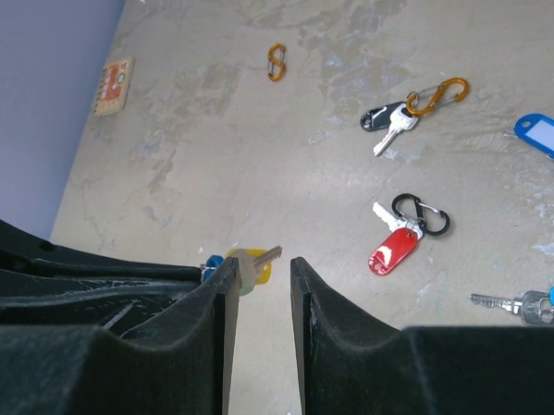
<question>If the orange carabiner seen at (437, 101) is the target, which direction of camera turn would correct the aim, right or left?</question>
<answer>right</answer>
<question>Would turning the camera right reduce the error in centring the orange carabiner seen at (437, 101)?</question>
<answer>yes</answer>
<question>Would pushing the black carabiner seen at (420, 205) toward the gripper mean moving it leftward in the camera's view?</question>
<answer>yes</answer>
